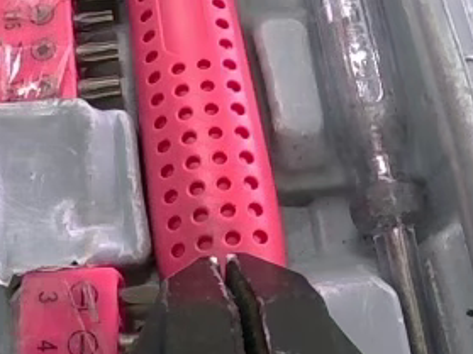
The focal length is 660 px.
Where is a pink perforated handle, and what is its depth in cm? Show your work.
Location: (200, 114)
Edge pixels: (136, 78), (247, 62)
Size in the image = sqrt((247 - 136)^2 + (78 - 62)^2) = 112 px
Actual size: about 1.9 cm
Distance from the camera = focal length * actual size / size in the image = 660 * 1.9 / 112 = 11.2 cm
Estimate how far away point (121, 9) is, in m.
0.12
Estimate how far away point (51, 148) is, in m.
0.11
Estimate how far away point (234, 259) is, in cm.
10.0
